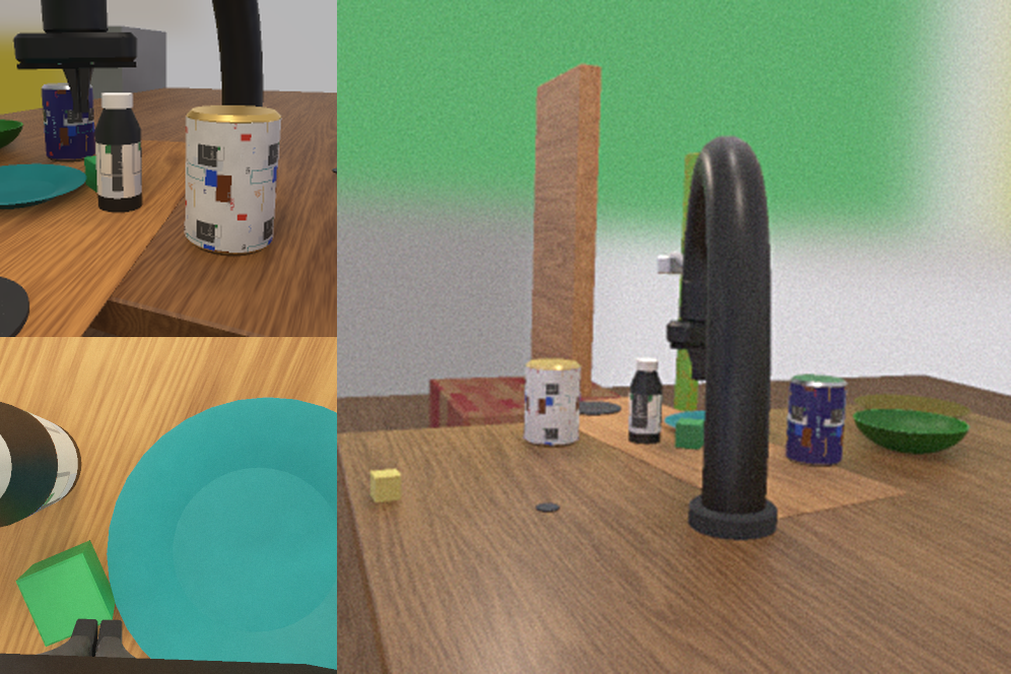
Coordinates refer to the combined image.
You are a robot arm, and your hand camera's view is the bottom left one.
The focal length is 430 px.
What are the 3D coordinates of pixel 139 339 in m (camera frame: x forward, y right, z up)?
(0.222, -0.015, 0.087)

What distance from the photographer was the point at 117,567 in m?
0.218

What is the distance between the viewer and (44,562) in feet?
0.706

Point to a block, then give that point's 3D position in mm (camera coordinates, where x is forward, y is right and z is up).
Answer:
(66, 592), at (198, -48, -41)

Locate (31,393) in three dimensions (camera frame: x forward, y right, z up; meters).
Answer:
(0.220, -0.073, 0.060)

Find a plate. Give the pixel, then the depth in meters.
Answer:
(267, 540), 0.233 meters

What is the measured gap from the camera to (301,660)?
23.4 cm

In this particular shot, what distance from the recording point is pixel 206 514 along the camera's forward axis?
230 mm

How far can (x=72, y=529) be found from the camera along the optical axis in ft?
0.753

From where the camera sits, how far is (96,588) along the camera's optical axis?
7.84 inches

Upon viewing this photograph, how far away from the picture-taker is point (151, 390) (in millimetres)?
225

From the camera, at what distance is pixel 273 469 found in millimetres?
230
